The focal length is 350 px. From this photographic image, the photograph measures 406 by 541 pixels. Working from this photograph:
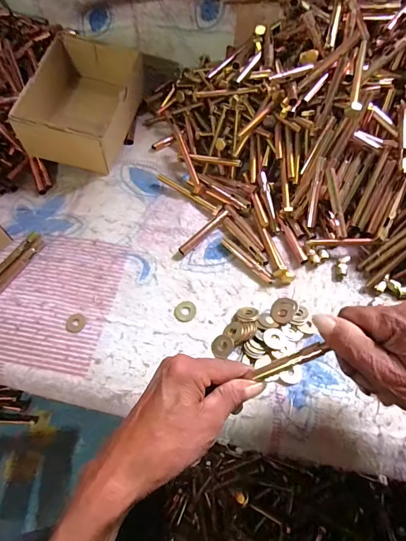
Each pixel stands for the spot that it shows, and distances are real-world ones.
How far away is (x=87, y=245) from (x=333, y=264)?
0.315m

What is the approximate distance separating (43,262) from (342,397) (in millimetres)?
381

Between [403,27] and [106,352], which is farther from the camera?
[403,27]

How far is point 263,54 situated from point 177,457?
0.499 meters

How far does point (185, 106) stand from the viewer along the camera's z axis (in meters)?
0.551

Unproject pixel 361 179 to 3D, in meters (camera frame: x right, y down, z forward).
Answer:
(0.196, -0.113, 0.430)

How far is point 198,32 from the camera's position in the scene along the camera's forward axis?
635 mm

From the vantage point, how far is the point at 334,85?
0.428 meters

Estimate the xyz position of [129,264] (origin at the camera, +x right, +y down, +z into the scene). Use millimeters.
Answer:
(-94, -8, 444)

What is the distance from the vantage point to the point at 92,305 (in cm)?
41.5

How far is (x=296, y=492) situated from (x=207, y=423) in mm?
442

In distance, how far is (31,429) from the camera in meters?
0.803

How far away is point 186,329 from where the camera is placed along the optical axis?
394 millimetres

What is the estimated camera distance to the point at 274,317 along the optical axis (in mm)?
391

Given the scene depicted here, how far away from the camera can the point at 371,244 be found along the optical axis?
420mm

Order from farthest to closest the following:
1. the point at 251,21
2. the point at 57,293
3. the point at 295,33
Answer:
1. the point at 251,21
2. the point at 295,33
3. the point at 57,293

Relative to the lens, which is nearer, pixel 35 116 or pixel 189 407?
pixel 189 407

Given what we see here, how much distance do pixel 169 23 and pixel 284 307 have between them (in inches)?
21.36

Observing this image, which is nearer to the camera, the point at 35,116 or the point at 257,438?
the point at 257,438

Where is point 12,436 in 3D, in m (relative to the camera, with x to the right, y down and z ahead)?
(-0.439, 0.384, 0.801)

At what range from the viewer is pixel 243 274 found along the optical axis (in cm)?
42.8

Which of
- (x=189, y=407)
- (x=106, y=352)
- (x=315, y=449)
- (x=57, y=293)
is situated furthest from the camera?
(x=57, y=293)

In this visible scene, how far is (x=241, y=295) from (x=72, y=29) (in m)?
0.614
